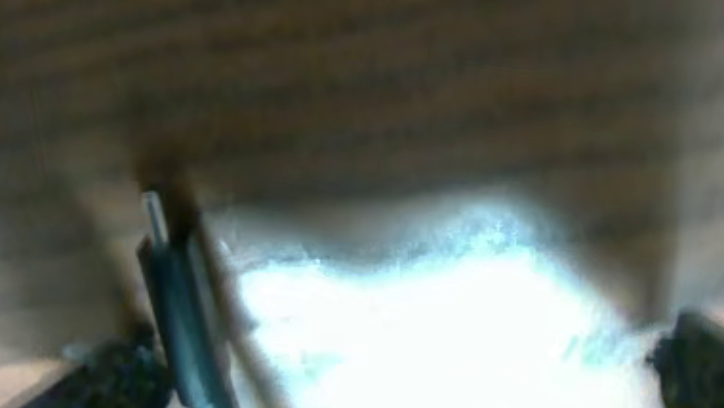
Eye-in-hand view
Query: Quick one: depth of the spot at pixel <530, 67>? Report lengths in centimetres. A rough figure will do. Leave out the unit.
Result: 8
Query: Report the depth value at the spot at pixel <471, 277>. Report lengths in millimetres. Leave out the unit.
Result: 94
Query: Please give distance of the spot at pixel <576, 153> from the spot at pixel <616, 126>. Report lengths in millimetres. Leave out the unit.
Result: 6
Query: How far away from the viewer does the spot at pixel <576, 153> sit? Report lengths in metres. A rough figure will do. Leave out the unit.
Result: 0.08
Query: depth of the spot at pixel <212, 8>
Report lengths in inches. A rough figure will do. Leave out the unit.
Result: 3
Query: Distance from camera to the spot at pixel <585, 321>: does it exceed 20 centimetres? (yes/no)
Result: no
